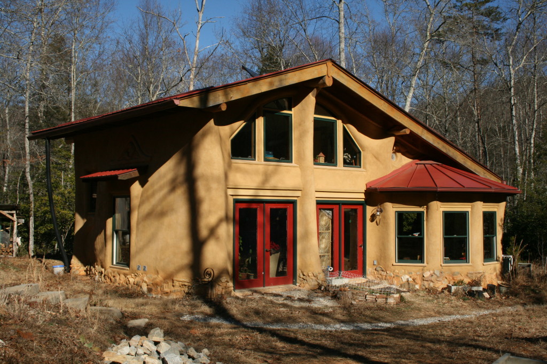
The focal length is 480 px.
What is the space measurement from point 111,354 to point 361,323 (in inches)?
206

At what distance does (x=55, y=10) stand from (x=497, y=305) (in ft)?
59.8

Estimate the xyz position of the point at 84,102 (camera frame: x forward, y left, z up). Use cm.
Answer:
(2653, 1043, 438)

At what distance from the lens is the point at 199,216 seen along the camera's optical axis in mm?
10266

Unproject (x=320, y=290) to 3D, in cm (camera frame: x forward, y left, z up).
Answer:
(1181, -116, -267)

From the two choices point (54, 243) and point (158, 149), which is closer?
point (158, 149)

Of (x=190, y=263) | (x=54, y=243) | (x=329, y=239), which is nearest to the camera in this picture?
(x=190, y=263)

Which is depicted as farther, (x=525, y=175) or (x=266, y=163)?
(x=525, y=175)

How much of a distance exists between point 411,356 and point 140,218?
6969 millimetres

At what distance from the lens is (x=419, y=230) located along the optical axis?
1328cm

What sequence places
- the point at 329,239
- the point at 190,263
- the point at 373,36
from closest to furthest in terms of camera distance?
the point at 190,263
the point at 329,239
the point at 373,36

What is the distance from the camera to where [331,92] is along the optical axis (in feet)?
43.2

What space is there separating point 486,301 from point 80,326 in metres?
9.55

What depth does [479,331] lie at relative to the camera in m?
8.70

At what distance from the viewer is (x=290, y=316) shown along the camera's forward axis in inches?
371

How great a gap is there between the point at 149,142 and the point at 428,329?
7336 mm

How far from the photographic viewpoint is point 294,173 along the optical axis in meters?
12.1

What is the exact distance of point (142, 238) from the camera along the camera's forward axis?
11234mm

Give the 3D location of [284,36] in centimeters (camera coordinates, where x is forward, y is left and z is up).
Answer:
(2597, -62, 787)

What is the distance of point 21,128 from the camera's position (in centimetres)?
2919

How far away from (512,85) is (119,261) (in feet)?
54.2

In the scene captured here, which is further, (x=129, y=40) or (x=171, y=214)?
(x=129, y=40)

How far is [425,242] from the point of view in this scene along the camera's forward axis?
13.1 meters
